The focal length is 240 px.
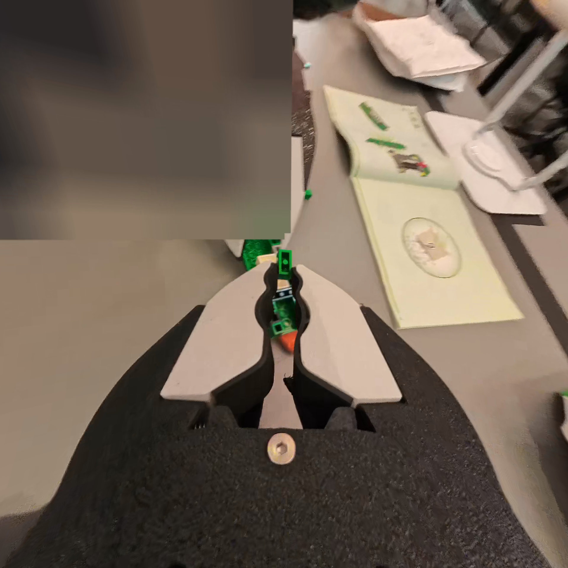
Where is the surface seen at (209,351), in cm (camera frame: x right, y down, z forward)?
(-2.4, 2.1, 7.5)

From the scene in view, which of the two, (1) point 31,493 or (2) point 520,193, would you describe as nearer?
(1) point 31,493

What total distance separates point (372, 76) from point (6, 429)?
25.25 inches

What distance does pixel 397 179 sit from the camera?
1.062 feet

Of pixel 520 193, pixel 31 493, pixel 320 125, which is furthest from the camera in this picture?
pixel 520 193

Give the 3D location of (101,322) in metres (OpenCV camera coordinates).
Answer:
(-0.131, 0.028, 0.171)

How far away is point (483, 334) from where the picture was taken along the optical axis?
26.1 cm

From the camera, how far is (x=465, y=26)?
3.057 meters

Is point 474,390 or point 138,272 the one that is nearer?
point 138,272

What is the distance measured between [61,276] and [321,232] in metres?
0.226

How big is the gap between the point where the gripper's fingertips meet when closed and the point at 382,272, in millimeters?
153

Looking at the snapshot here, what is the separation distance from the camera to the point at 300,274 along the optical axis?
0.115 metres

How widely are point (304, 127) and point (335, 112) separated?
230mm

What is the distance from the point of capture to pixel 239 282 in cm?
10.9

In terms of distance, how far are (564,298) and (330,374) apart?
44.8 cm

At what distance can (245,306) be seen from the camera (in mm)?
94

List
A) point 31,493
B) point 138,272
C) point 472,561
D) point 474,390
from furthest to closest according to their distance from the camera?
point 474,390, point 138,272, point 31,493, point 472,561

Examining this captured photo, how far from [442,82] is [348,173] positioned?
0.366 m

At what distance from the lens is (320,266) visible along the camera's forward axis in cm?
24.1

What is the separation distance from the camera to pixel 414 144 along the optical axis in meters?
0.366

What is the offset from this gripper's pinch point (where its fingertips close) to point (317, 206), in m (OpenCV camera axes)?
(0.038, -0.080, 0.130)

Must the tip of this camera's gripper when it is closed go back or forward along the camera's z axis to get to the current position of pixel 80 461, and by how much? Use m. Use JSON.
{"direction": "back", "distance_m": 0.093}

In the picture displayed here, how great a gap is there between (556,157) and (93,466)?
2.877 metres

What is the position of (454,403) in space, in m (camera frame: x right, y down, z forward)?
(0.044, 0.031, 0.062)

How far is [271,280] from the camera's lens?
11.6 cm

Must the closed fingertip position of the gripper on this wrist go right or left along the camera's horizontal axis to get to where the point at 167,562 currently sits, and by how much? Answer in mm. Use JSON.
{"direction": "left", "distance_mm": 18}

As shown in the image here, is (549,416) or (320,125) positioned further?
(320,125)
